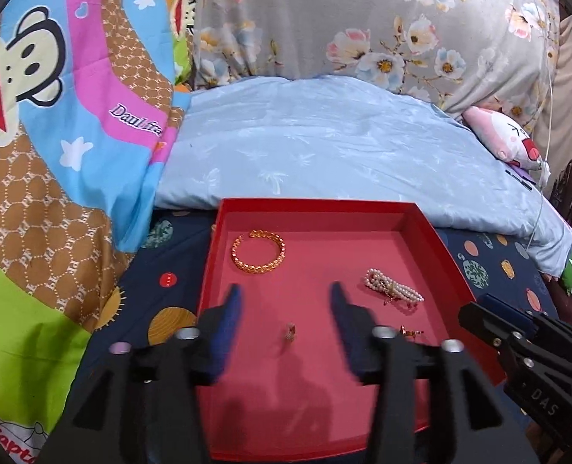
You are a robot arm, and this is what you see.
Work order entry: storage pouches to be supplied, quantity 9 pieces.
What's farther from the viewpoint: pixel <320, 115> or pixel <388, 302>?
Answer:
Pixel <320, 115>.
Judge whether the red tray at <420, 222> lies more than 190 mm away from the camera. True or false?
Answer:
True.
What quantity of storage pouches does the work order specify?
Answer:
The work order specifies 9 pieces.
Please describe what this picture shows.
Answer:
The picture shows a dark gripper over a red tray holding a gold-coloured bracelet, white beads and other small items, surrounded by patterned fabrics and a light blue cloth.
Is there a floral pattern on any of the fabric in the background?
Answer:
Yes, the fabric at the back has a floral pattern.
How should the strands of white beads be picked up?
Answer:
The strands of white beads should be gripped gently and lifted slowly so that they neither snag nor break.
